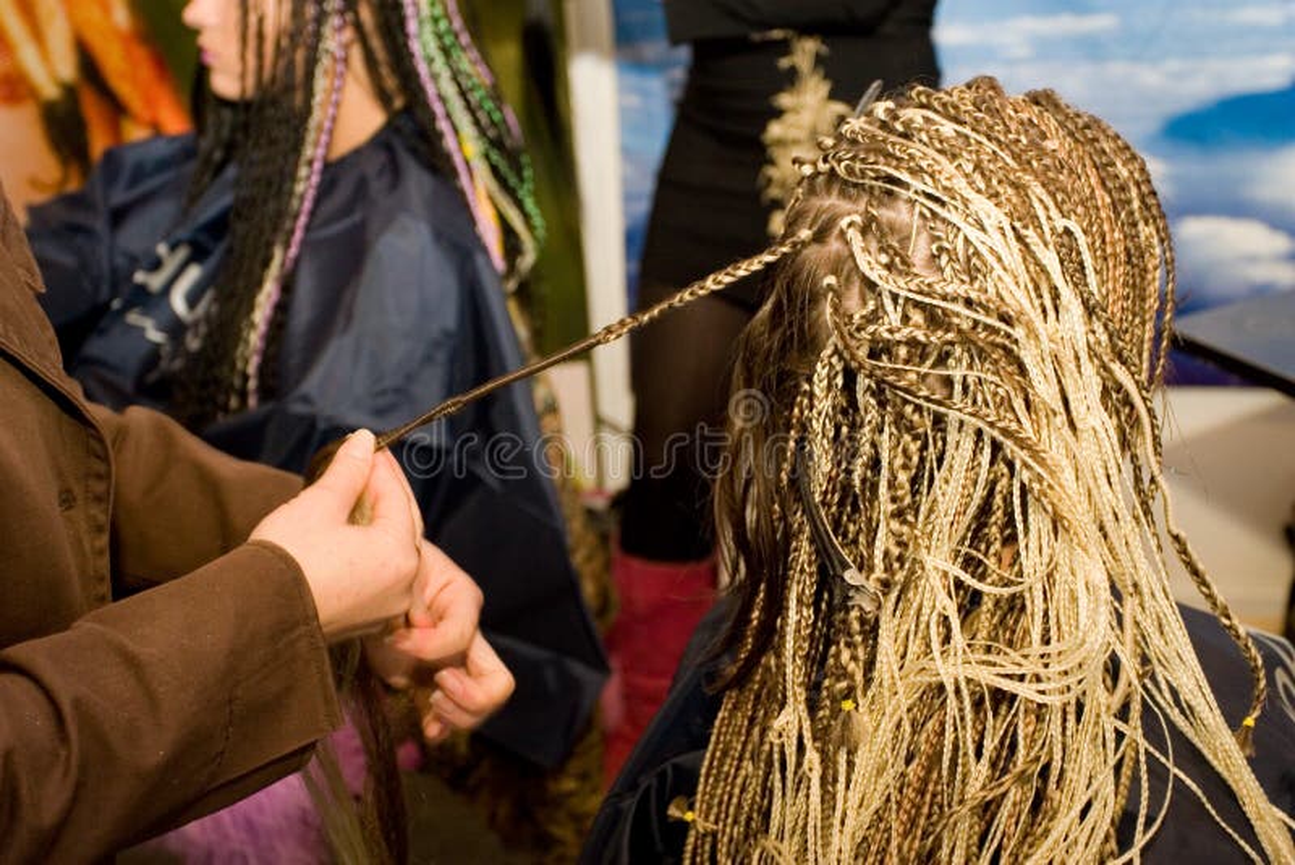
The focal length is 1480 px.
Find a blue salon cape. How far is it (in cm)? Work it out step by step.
Position in the image: (348, 373)
Endpoints: (115, 149), (606, 664)
Apparent size = sqrt((606 - 115)^2 + (664 - 149)^2) = 712 px
Real size: about 68.0 cm
Depth = focal length * real size / apparent size = 1480 * 68.0 / 712 = 141.3 cm
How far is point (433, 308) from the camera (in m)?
1.39
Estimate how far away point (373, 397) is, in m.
1.36
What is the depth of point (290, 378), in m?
1.37
